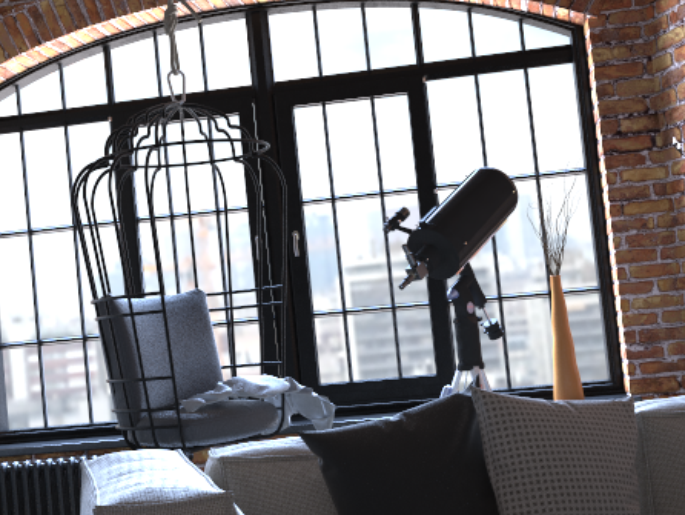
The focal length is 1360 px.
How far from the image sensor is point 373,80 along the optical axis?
6189mm

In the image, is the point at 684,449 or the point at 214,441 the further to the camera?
the point at 214,441

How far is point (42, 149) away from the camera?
4336 cm

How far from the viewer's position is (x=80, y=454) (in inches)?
236

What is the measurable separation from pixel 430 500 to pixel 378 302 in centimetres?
4073

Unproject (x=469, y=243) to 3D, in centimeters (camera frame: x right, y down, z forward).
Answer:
(45, -5, 495)

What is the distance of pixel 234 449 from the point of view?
3.37 metres

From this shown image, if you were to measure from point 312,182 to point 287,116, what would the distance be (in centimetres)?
3792

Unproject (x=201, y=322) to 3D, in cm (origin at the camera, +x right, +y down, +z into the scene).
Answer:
(-50, 23, 479)

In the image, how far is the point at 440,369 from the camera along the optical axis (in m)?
6.10

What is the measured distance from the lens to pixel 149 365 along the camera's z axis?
4.51 meters

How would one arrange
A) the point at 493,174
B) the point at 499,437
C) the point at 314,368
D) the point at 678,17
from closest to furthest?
the point at 499,437 → the point at 493,174 → the point at 678,17 → the point at 314,368

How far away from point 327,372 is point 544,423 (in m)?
40.8

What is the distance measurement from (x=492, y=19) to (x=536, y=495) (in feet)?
137

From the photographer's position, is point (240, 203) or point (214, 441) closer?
point (214, 441)

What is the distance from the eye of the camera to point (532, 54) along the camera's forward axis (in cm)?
612

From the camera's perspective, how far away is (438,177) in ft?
144

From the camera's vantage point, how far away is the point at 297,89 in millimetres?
6223

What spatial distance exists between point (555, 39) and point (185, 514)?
42.2 metres

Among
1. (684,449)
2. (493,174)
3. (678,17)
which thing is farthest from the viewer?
(678,17)

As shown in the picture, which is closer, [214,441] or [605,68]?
[214,441]

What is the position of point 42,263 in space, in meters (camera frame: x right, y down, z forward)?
(-9.63, 0.20, 43.09)

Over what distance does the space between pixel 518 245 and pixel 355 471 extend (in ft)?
134
